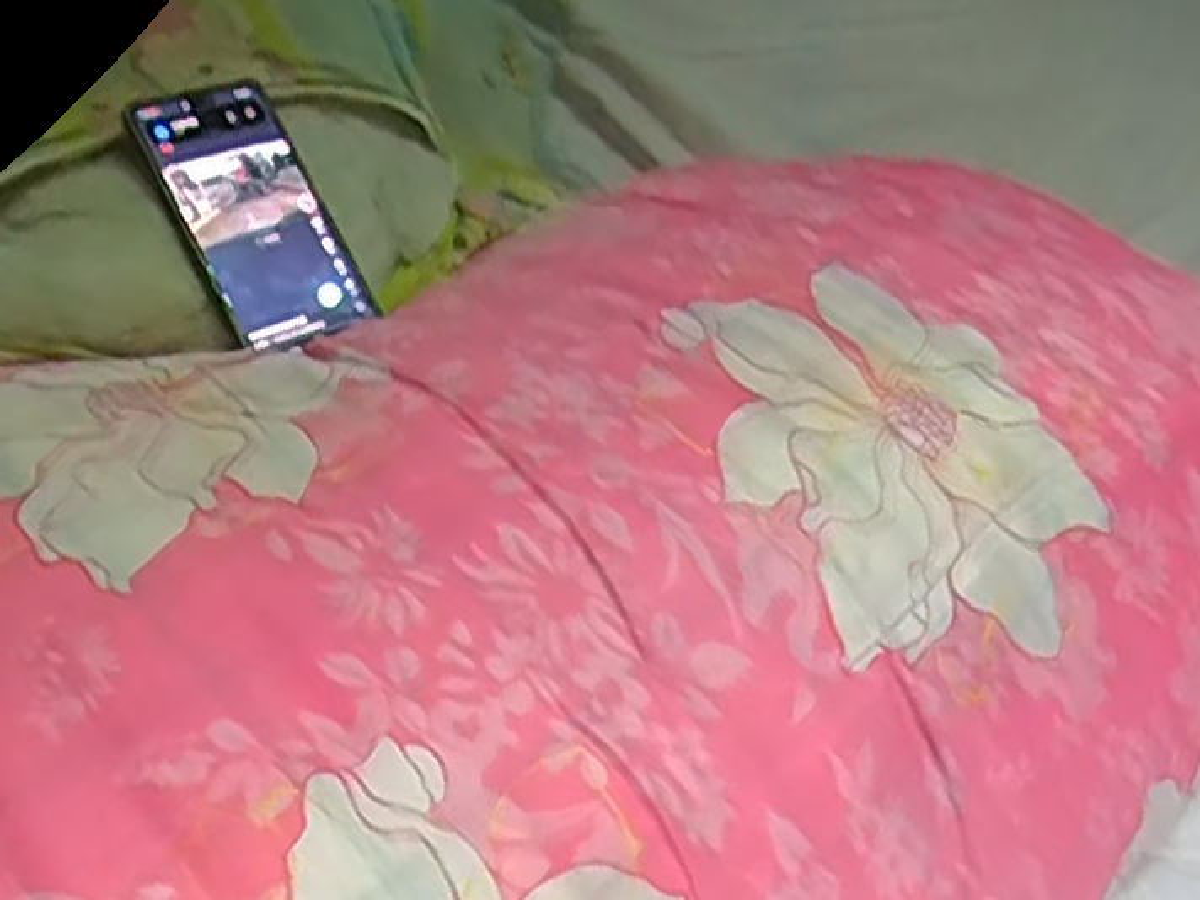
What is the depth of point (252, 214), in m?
0.65
